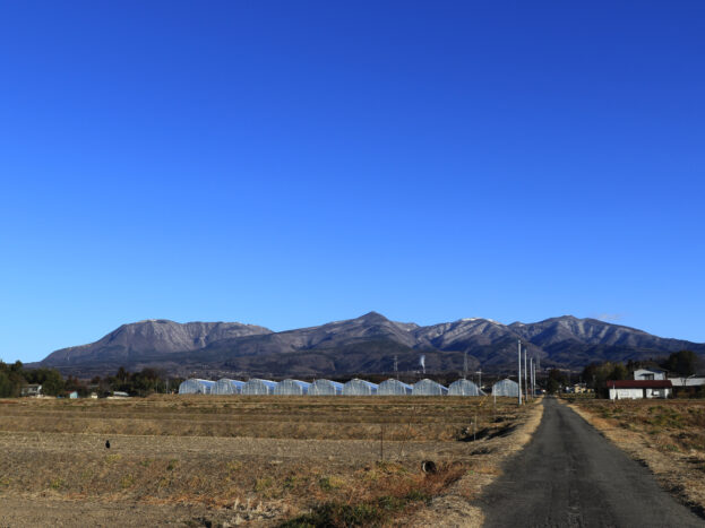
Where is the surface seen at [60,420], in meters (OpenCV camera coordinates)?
(-30.31, 16.24, 70.34)

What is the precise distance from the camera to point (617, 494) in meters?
22.7

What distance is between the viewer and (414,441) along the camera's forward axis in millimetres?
51075

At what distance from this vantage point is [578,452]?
36.5 meters

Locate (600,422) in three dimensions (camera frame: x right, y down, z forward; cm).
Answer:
(2397, 1535, 6638)

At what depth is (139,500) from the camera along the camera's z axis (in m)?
27.3

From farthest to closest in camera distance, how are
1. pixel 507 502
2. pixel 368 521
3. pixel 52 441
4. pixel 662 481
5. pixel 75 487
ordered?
pixel 52 441
pixel 75 487
pixel 662 481
pixel 507 502
pixel 368 521

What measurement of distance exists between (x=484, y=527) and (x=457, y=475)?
9580 mm

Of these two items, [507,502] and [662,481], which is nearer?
[507,502]

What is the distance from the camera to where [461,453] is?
38.1m

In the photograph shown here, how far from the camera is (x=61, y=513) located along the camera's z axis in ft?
79.1

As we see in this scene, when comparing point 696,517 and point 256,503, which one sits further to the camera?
point 256,503

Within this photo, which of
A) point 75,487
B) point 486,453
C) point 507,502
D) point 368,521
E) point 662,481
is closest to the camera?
point 368,521

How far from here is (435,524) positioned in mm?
17471

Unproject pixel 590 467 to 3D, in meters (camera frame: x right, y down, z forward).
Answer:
(10.44, 8.97, 30.15)

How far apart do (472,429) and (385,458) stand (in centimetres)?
2660

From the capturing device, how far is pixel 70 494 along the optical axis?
95.9ft

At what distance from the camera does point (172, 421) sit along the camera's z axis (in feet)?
230

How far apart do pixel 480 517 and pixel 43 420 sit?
6361 centimetres

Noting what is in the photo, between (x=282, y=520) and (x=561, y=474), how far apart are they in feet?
42.5

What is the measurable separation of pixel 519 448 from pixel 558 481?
43.2ft

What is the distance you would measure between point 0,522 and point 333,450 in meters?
22.5

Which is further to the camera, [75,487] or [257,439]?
[257,439]
